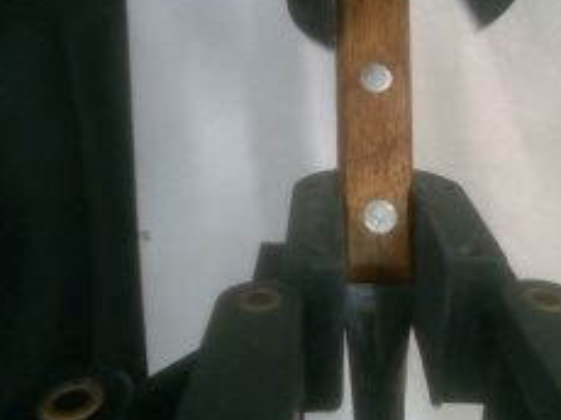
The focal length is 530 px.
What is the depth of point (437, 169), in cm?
15.8
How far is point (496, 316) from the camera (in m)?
0.07
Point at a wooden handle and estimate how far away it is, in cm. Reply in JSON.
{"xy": [374, 113], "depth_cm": 8.7}
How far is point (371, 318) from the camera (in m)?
0.09
